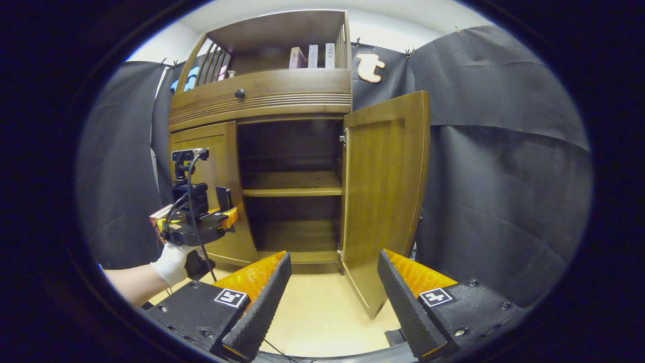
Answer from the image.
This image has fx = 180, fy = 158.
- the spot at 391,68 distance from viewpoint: 34.7 inches.
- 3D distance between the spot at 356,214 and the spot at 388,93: 38.4 inches.
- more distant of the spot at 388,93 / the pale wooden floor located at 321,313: The spot at 388,93.
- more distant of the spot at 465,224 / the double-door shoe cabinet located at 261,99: The spot at 465,224.
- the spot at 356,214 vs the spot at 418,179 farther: The spot at 356,214.
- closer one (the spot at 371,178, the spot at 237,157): The spot at 371,178.
